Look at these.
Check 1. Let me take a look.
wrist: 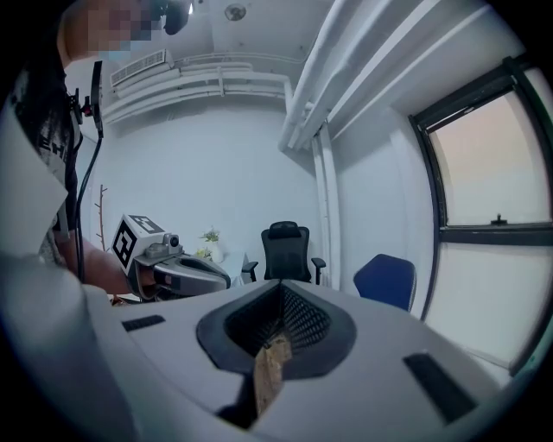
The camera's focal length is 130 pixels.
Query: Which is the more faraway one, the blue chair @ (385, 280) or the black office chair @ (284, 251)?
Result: the black office chair
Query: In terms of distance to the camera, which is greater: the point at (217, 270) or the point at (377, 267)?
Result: the point at (377, 267)
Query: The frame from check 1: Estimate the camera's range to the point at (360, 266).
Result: 104.2 cm
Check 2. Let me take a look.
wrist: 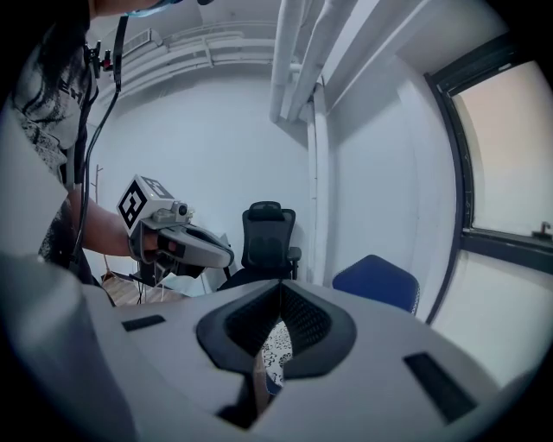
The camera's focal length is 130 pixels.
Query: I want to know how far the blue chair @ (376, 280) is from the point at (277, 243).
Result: 85.7 cm
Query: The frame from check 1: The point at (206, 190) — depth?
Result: 141.5 cm
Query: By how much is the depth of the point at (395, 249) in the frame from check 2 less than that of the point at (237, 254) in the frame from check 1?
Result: 86.4 cm
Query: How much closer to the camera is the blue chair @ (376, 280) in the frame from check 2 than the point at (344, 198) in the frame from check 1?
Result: 85.2 cm
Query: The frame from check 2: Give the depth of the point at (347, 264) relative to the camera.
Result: 90.0 cm
